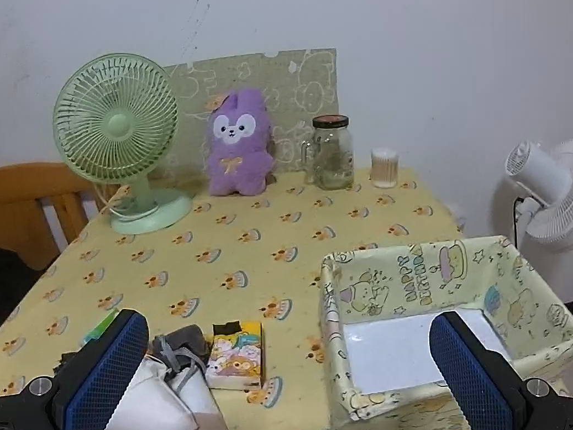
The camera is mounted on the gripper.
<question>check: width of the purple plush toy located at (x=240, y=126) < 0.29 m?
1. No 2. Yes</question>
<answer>2.</answer>
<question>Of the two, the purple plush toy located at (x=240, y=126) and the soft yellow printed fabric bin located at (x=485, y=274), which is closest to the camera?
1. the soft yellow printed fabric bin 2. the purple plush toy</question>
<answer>1.</answer>
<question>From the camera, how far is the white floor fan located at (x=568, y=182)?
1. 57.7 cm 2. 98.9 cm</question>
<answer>1.</answer>
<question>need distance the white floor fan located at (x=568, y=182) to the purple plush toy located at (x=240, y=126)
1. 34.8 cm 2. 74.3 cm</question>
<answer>2.</answer>
